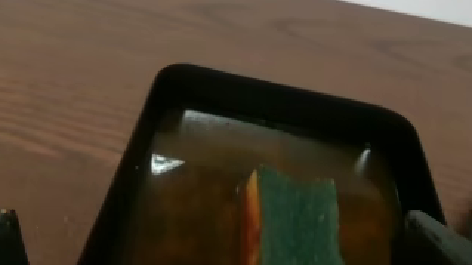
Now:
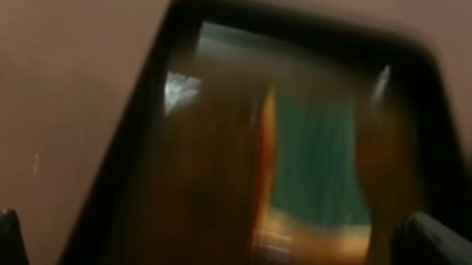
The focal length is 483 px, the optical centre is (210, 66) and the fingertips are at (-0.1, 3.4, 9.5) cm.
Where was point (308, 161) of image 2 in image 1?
[294, 237]
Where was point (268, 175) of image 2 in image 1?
[254, 251]
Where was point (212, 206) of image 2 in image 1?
out of view
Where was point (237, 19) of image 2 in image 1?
[220, 95]
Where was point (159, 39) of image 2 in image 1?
[143, 117]
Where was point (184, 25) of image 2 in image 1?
[168, 104]
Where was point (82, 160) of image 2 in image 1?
[66, 242]
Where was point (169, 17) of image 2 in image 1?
[153, 92]
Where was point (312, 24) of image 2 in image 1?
[294, 99]
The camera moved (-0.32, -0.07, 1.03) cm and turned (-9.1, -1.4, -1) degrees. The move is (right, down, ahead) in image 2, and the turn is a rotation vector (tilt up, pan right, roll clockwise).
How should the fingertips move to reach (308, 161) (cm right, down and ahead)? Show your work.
In image 1: (294, 237)
Lens distortion: small
Corrected for the turn = (294, 237) rotated by (9.1, 1.4, 1) degrees = (300, 157)
Disparity in x = 300 − 308 = -8 px, too small to triangulate
Depth ≈ 27.9 cm
Right of the camera = (x − centre x) × depth ÷ focal length = (308 − 210) × 27.9 ÷ 483 = 5.7 cm
Down from the camera = (y − centre y) × depth ÷ focal length = (161 − 66) × 27.9 ÷ 483 = 5.5 cm
Offset = (right, down, depth) − fingertips = (5.7, 5.5, 27.9) − (-0.1, 3.4, 9.5) = (5.8, 2.1, 18.4) cm
If I closed now, would that point be between the fingertips? no
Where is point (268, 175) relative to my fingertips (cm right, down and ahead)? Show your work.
In image 1: (254, 251)
Lens distortion: small
Corrected for the turn = (254, 251) rotated by (9.1, 1.4, 1) degrees = (261, 169)
Disparity in x = 261 − 268 = -7 px, too small to triangulate
Depth ≈ 26.9 cm
Right of the camera = (x − centre x) × depth ÷ focal length = (268 − 210) × 26.9 ÷ 483 = 3.2 cm
Down from the camera = (y − centre y) × depth ÷ focal length = (175 − 66) × 26.9 ÷ 483 = 6.1 cm
Offset = (right, down, depth) − fingertips = (3.2, 6.1, 26.9) − (-0.1, 3.4, 9.5) = (3.3, 2.7, 17.4) cm
If I closed now, would that point be between the fingertips? no
